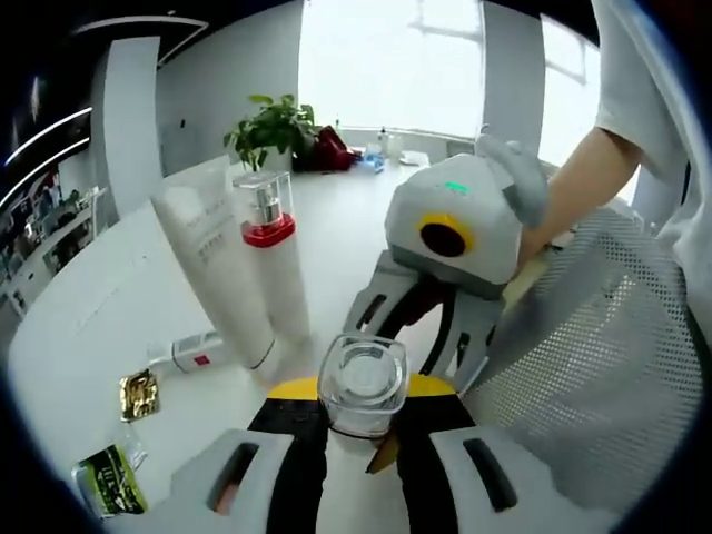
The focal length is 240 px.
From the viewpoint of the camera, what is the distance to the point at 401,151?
1.194m

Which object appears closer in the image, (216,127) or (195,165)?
(216,127)

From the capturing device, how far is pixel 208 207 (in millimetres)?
110

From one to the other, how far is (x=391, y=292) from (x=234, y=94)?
2962 mm

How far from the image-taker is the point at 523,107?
1.424 meters

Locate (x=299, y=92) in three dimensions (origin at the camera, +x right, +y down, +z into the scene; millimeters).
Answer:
(-618, -1758, 1851)

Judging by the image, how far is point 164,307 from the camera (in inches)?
9.91

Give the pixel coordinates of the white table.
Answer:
(99, 299)

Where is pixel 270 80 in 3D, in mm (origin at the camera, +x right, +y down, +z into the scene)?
(-935, -1933, 1745)

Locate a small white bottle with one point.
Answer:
[189,354]

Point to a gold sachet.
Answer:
[138, 393]

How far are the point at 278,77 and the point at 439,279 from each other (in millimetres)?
2666

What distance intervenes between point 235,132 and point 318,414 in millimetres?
984

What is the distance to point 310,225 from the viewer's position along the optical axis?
0.466 m

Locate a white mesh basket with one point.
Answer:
[600,367]

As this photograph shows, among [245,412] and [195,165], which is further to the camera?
[195,165]

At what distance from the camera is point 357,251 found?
0.384m

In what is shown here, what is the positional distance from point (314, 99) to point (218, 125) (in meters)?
1.239

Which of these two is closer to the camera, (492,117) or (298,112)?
(298,112)

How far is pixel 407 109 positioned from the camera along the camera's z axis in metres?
1.818

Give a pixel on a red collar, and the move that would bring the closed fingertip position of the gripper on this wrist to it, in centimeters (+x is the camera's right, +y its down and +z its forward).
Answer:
(269, 231), offset (-6.3, -7.6, 3.6)

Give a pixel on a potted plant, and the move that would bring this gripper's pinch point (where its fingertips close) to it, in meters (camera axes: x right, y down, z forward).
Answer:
(273,129), offset (-0.304, -0.529, 0.557)

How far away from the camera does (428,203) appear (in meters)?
0.097
